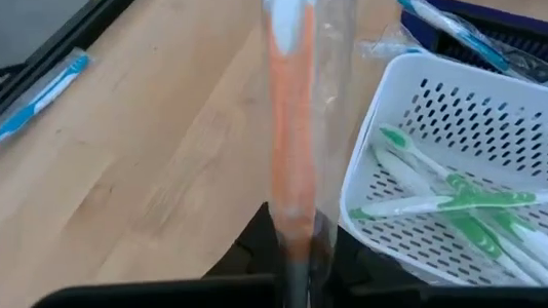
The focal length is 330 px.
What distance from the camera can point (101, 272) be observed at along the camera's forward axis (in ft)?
0.781

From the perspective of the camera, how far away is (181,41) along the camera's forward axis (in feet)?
1.182

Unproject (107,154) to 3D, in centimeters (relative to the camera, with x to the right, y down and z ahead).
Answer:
(-14.8, 0.0, 28.7)

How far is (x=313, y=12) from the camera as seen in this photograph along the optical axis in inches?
3.14

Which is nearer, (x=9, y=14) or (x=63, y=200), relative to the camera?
(x=63, y=200)

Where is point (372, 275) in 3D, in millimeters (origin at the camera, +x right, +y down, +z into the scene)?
(18, 23, 62)

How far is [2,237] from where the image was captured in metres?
0.247

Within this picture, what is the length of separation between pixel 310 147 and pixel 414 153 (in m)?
0.209

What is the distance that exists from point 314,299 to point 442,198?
18.8 centimetres

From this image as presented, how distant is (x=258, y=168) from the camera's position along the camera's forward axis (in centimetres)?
28.5

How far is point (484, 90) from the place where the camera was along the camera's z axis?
0.774 feet

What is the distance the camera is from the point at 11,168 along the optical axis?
0.907 feet

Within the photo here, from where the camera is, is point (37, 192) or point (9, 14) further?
point (9, 14)

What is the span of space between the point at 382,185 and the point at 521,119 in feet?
0.352

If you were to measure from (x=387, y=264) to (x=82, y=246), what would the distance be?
0.252 meters

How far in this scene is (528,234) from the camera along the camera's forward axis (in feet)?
0.724

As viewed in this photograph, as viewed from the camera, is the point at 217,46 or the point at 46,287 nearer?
the point at 46,287
